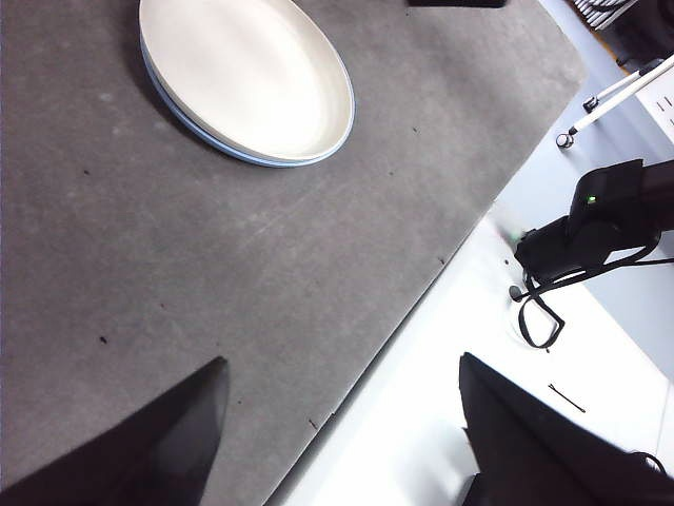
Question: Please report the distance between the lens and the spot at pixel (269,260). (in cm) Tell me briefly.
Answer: 39.4 cm.

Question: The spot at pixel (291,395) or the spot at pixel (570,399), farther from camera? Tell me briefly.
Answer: The spot at pixel (570,399) is further.

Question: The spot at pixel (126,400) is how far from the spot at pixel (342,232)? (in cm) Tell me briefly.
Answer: 22.6 cm

